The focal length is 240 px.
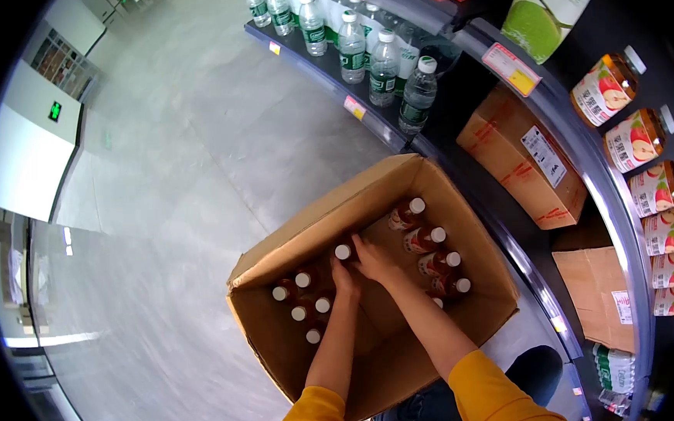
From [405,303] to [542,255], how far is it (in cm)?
51.0

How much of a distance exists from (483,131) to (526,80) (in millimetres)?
241

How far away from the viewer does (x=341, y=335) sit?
363 mm

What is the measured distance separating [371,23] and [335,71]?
0.761 ft

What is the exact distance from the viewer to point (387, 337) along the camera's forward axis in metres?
0.563

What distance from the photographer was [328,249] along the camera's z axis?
1.710 feet

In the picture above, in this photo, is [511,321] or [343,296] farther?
[511,321]

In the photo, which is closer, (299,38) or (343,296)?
(343,296)

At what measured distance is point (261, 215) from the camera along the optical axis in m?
0.670

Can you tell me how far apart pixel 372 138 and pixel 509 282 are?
0.535 meters

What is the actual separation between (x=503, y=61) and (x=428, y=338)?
38.1 centimetres

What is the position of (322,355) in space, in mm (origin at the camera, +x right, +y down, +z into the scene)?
(-25, 231, 329)

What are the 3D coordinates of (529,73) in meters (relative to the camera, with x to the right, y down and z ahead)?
(0.231, -0.170, 0.180)

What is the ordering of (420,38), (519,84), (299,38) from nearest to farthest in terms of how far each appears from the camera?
(519,84), (420,38), (299,38)

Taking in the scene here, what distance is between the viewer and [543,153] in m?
0.359

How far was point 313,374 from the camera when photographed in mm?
301

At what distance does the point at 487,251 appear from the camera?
33.8cm

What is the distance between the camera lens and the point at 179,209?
71.0cm

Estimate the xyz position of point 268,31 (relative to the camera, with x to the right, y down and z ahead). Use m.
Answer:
(-0.277, -0.713, 0.721)

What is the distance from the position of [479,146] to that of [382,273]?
359 millimetres

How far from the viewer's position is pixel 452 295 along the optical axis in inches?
18.38

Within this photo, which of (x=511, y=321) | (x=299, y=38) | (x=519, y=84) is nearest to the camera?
(x=519, y=84)

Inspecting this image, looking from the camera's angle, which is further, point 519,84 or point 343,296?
point 343,296
